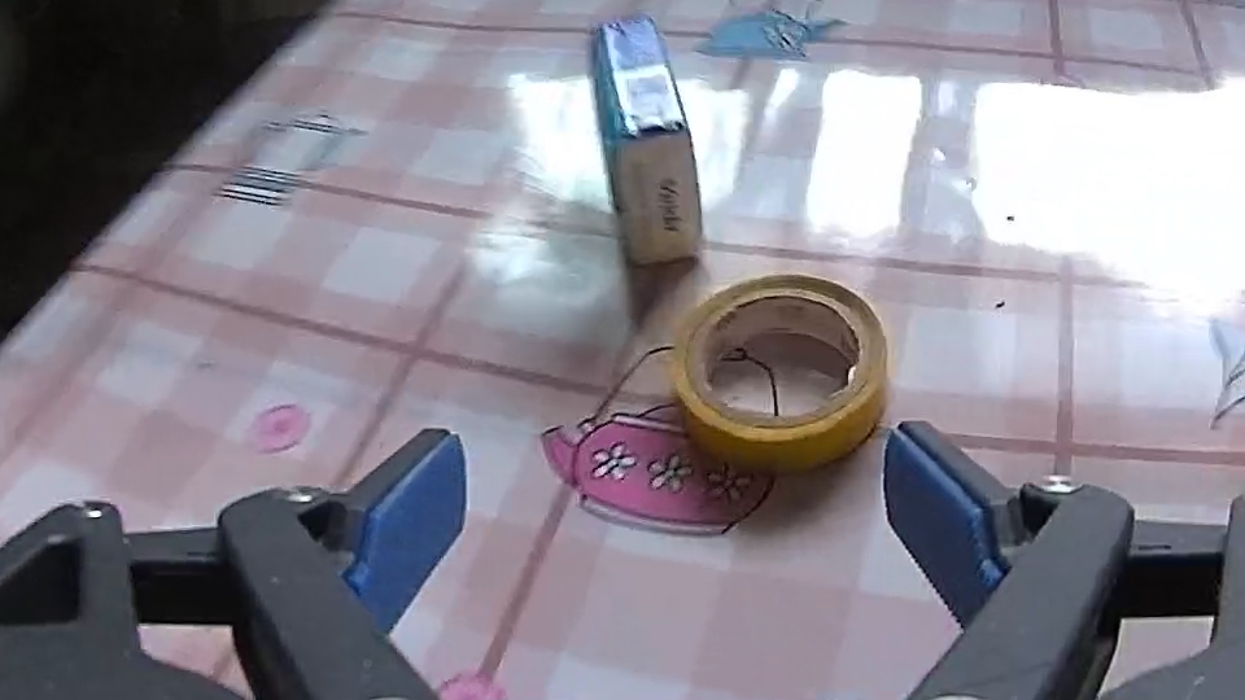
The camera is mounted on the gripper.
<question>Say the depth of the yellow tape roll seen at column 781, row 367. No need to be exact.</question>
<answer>About 27 cm.</answer>
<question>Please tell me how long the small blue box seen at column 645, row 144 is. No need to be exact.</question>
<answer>About 9 cm.</answer>
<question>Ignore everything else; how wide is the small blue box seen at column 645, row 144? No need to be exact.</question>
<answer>About 3 cm.</answer>
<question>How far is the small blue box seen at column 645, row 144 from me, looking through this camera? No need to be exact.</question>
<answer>About 29 cm.</answer>
